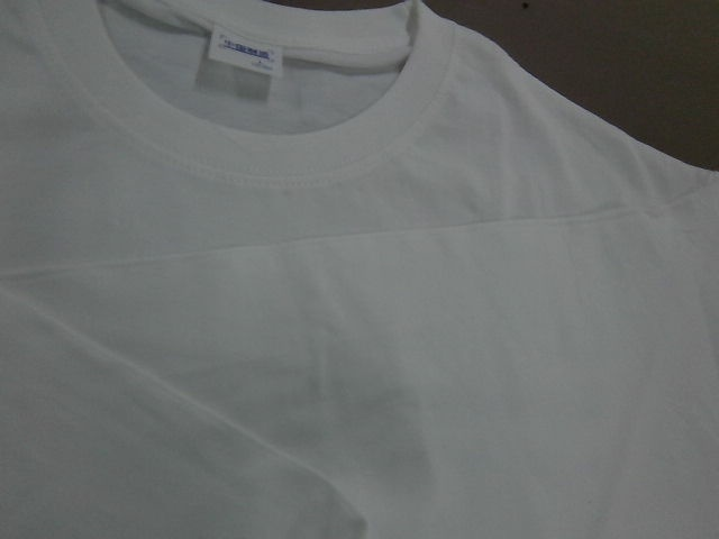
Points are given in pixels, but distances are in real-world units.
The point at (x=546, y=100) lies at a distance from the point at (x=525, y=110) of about 1.9 centimetres.
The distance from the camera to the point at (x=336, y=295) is 20.5 centimetres.
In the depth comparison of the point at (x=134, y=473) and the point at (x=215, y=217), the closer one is the point at (x=134, y=473).
